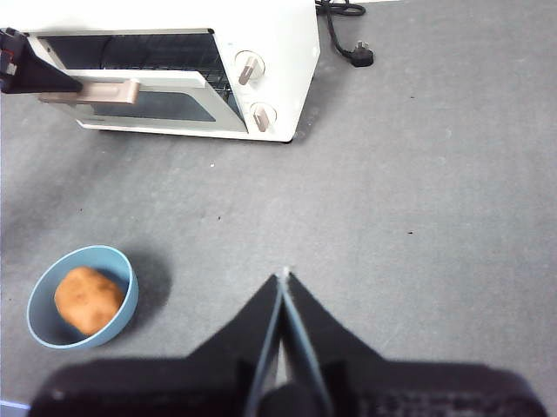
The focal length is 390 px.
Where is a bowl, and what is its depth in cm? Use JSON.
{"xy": [123, 274], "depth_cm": 47.5}
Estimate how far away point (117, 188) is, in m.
0.590
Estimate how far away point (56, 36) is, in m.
0.539
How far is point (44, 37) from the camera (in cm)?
51.7
